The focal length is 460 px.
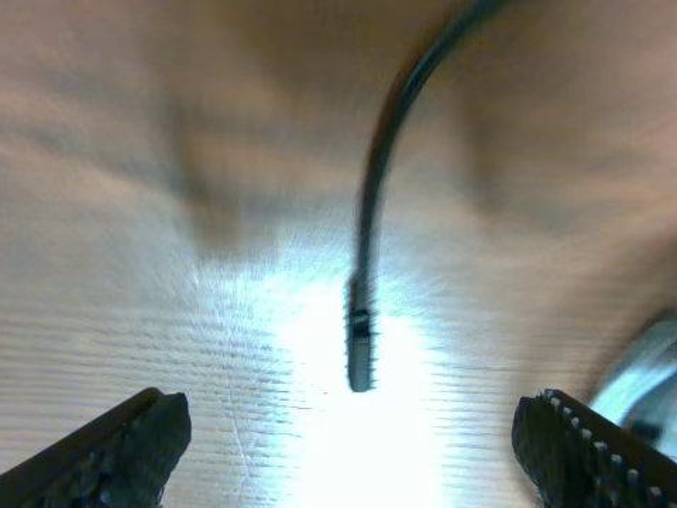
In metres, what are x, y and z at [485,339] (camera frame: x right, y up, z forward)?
(0.045, -0.026, 0.139)

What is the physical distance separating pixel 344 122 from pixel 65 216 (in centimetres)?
7.8

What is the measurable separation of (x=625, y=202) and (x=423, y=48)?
0.070 metres

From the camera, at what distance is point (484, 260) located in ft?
0.423

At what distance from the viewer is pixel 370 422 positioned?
150 millimetres

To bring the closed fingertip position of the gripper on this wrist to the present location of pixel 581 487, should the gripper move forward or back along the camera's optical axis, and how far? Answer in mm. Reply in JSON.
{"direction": "back", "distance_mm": 17}

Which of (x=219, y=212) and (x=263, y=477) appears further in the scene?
(x=263, y=477)

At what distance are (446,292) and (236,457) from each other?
91mm

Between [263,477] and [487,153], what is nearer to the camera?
[487,153]

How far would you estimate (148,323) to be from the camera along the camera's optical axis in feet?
0.444

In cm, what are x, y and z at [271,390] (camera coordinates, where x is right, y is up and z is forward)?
(-2.1, -4.3, 14.5)

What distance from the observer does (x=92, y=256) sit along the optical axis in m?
0.127

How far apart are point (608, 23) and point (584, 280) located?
68 millimetres

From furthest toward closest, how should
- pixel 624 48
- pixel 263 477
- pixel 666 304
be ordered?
pixel 263 477
pixel 666 304
pixel 624 48

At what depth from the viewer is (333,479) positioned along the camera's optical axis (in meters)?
0.160

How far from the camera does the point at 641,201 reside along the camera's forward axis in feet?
0.402

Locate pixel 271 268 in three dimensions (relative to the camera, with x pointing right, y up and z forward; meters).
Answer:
(-0.019, -0.004, 0.129)

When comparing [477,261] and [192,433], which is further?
[192,433]

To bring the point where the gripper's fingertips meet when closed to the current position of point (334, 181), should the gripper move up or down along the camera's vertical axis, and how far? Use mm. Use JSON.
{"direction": "up", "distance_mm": 53}

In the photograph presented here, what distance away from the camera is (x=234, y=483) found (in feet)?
0.525

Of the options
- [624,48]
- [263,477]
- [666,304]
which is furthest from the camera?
[263,477]

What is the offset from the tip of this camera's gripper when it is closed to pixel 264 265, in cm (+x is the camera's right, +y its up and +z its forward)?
(-2.3, 3.1, 3.3)

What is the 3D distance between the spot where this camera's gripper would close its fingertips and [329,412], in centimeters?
5.7

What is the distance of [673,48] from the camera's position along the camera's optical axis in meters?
0.108

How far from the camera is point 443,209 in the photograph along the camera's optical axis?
123 mm

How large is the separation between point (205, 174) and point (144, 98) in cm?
2.2

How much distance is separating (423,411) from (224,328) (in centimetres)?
6.9
